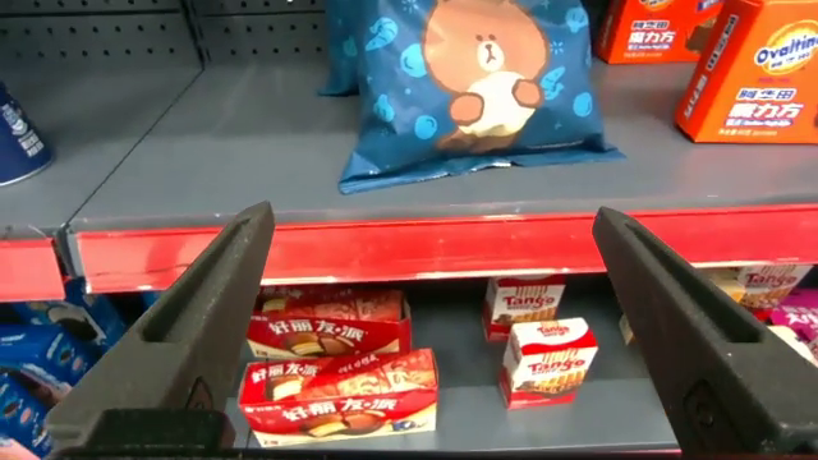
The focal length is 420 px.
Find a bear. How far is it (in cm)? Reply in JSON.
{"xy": [487, 53], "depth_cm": 28.7}
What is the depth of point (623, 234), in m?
0.109
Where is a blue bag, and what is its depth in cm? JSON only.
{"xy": [478, 100], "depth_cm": 29.1}
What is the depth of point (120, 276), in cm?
27.7
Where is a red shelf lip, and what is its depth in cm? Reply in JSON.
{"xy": [30, 266], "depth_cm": 27.3}
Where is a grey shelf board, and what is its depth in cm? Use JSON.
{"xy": [615, 421], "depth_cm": 57.0}
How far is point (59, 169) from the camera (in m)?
0.328
